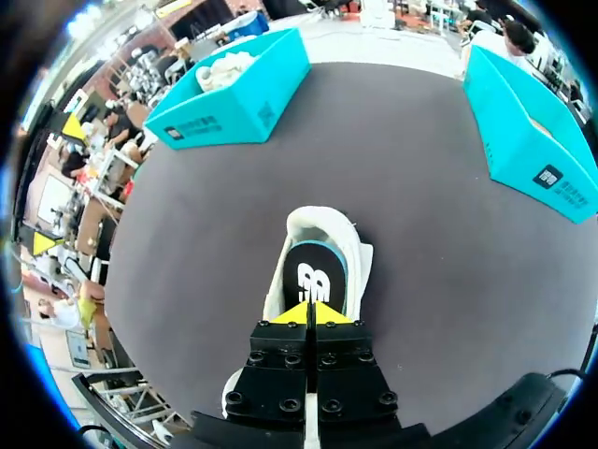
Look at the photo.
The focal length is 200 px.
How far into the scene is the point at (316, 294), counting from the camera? 16.0 centimeters
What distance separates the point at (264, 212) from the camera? 29.5 centimeters
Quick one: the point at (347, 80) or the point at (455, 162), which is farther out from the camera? The point at (347, 80)
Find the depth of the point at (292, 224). 15.4 centimeters
